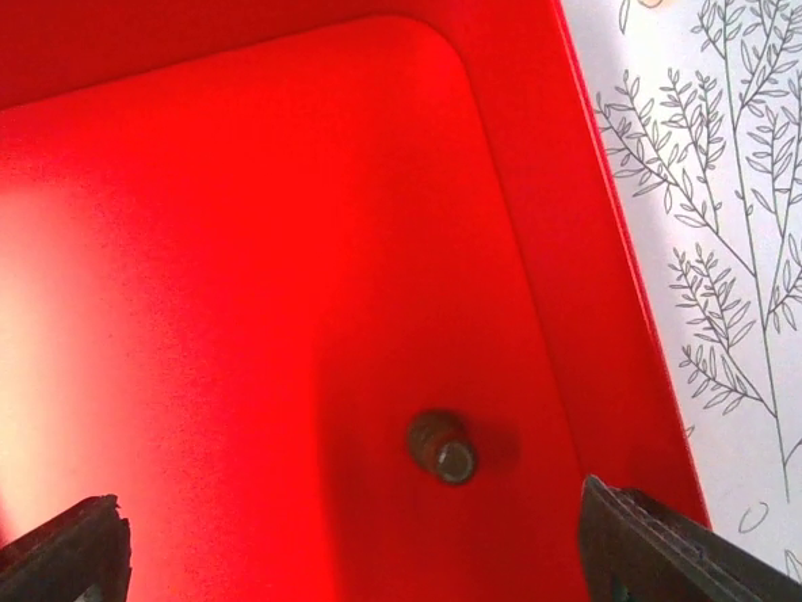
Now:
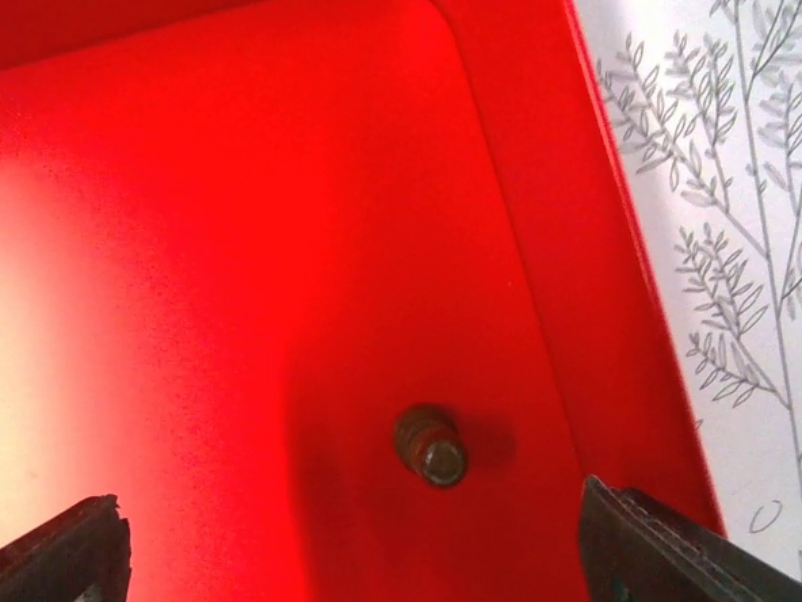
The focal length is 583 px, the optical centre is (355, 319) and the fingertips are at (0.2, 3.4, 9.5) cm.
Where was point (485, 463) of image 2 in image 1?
[493, 463]
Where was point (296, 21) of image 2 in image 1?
[316, 55]
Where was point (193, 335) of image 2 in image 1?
[221, 342]
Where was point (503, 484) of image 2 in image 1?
[509, 484]
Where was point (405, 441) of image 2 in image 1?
[419, 442]
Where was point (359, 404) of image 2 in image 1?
[376, 408]
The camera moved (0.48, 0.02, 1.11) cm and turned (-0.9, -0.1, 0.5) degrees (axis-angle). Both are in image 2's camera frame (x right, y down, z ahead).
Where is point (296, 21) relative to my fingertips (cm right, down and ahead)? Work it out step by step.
Same point in image 1: (316, 55)
Lens distortion: small
Without the rotation = (316, 55) rotated by (0.9, 0.1, -0.5) degrees = (314, 44)
Disparity in y = 44 - 21 = 23 px
Pixels from centre = 44 - 319 = -275 px
Depth = (focal length * move down - pixels from centre * move ahead) / disparity = (583 * 0.02 - (-275) * 1.11) / 23 = (11.66 - (-305.25)) / 23 = 316.91 / 23 = 13.8 cm
Right of the camera = (x - centre x) * depth / focal length = (296 - 355) * 13.8 / 583 = -1.4 cm
Down from the camera = (y - centre y) * depth / focal length = (21 - 319) * 13.8 / 583 = -7.1 cm
Offset = (right, down, depth) - fingertips = (-1.4, -7.1, 13.8) - (0.2, 3.4, 9.5) = (-1.6, -10.5, 4.3) cm
Between the fingers? no
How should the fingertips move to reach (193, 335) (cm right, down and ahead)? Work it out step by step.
Same point in image 1: (221, 342)
Lens distortion: small
Without the rotation = (221, 342) rotated by (0.9, 0.1, -0.5) degrees = (222, 334)
Disparity in x = 222 - 193 = 29 px
Pixels from centre = 222 - 355 = -133 px
Depth = (focal length * move right - pixels from centre * move ahead) / disparity = (583 * 0.48 - (-133) * 1.11) / 29 = (279.84 - (-147.63)) / 29 = 427.47 / 29 = 14.7 cm
Right of the camera = (x - centre x) * depth / focal length = (193 - 355) * 14.7 / 583 = -4.1 cm
Down from the camera = (y - centre y) * depth / focal length = (335 - 319) * 14.7 / 583 = 0.4 cm
Offset = (right, down, depth) - fingertips = (-4.1, 0.4, 14.7) - (0.2, 3.4, 9.5) = (-4.3, -3.0, 5.2) cm
Between the fingers? no
